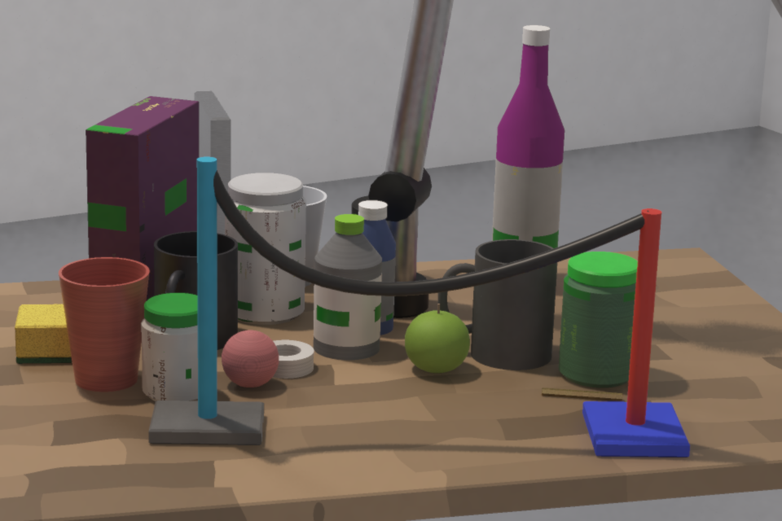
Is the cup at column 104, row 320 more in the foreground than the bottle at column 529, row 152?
Yes
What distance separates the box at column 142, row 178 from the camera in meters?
1.95
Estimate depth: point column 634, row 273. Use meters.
1.85
